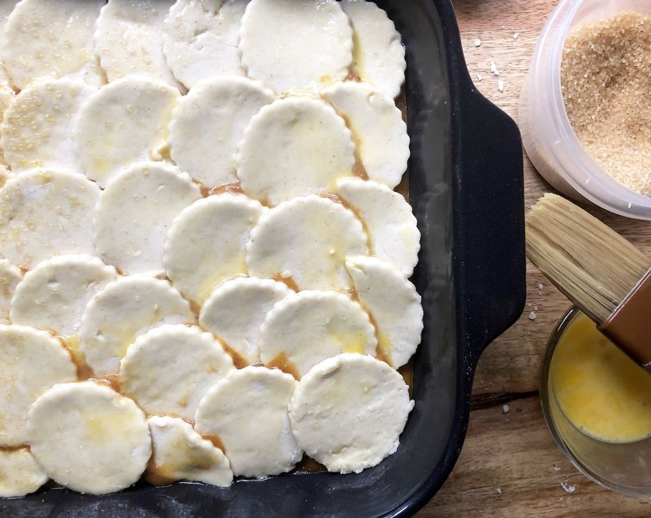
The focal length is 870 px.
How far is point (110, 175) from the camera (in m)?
0.426
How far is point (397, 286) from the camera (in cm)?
42.6
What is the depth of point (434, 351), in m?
0.429
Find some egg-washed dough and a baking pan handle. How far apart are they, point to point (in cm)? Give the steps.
Egg-washed dough: at (89, 437), depth ≈ 41.5 cm
Baking pan handle: at (488, 221), depth ≈ 40.1 cm
Difference in the image plane ≈ 21.4 cm
Depth difference = 41.5 − 40.1 = 1.4 cm
Straight-line distance = √(difference in the image plane² + depth difference²) = √(21.4² + 1.4²) = 21.4 cm
